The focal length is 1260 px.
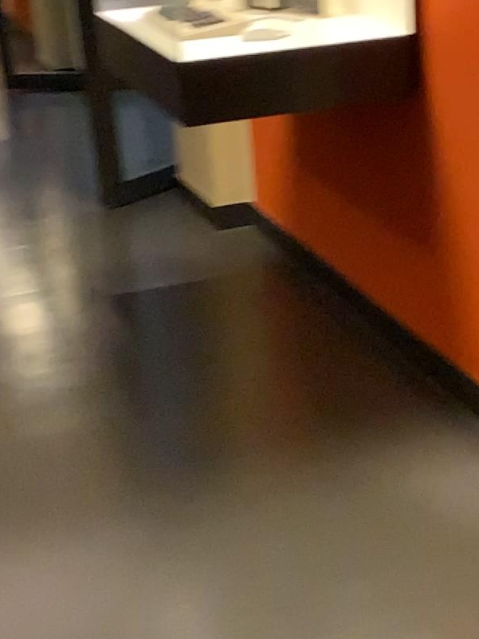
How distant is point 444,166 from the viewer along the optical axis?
2876 millimetres

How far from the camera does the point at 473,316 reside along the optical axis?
111 inches

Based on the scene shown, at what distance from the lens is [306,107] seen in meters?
3.07

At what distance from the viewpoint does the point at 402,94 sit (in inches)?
121

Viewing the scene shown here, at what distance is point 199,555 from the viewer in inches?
102

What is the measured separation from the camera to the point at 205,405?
3263mm

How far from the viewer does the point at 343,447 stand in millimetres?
2973

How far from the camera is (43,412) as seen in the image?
130 inches

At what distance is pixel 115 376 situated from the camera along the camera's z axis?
3.49 metres
